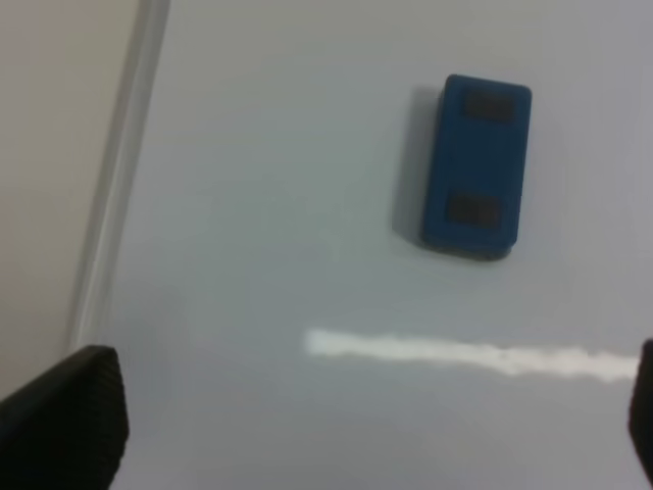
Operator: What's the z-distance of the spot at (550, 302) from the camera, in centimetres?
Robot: 36.3 centimetres
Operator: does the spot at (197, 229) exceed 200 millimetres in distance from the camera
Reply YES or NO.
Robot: YES
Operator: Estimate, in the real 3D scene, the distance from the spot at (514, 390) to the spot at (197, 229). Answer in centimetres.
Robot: 20.4 centimetres
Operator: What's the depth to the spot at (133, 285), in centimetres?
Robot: 35.5 centimetres
